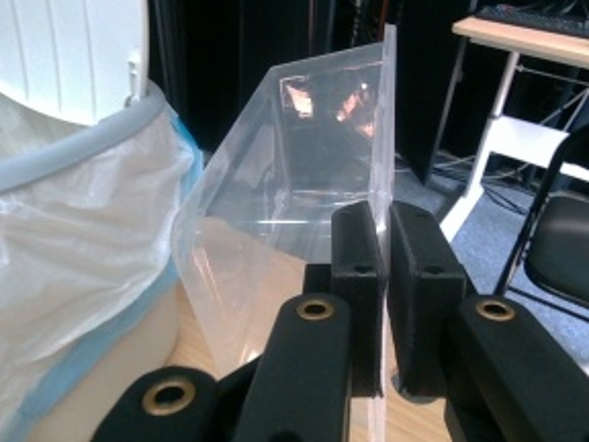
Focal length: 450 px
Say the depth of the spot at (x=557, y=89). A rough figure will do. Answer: approx. 1.65 meters
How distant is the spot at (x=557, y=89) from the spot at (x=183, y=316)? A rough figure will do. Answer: approx. 1.75 meters
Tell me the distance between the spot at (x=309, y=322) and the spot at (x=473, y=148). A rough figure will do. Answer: approx. 1.96 meters
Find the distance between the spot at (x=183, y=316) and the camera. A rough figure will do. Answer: approx. 0.48 meters
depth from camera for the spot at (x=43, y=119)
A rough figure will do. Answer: approx. 0.38 meters
